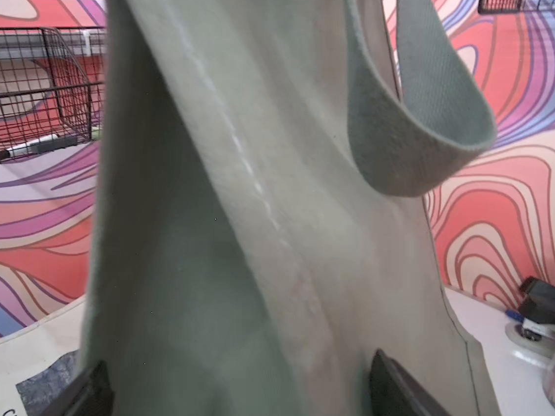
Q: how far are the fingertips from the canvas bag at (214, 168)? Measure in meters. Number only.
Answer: 0.061
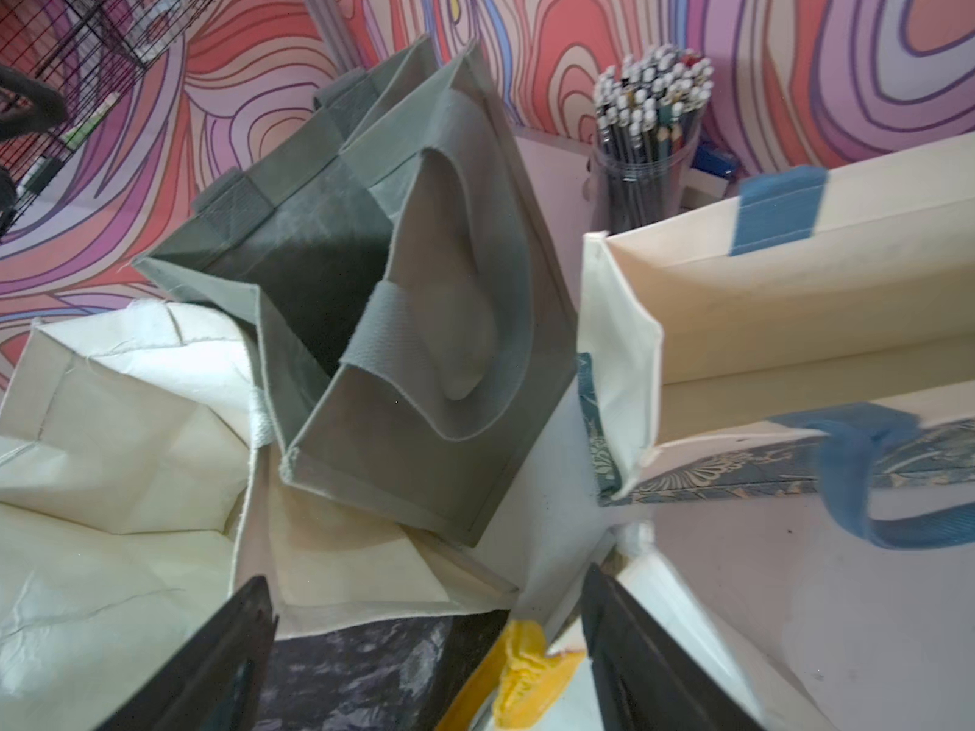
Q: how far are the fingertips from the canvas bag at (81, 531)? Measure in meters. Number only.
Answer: 0.407
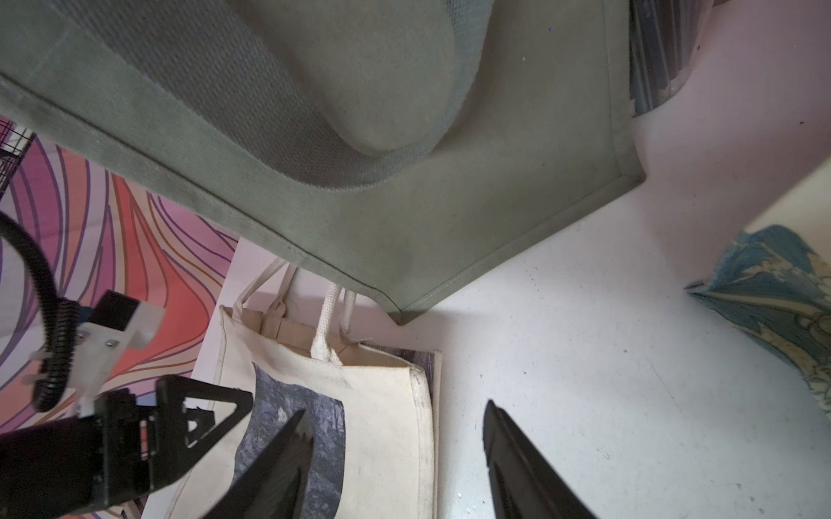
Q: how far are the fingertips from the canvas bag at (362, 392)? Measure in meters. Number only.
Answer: 0.200
